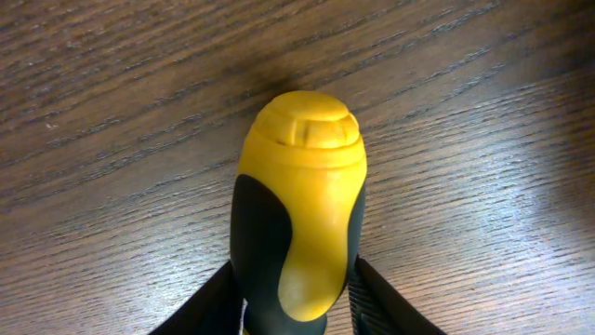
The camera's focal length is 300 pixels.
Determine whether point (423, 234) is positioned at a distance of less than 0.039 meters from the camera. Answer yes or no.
No.

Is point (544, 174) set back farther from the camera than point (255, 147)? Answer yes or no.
Yes.

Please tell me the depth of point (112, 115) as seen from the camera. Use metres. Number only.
0.079

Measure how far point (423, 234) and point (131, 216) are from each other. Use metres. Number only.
0.089

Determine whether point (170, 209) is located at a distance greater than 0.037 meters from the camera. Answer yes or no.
Yes.

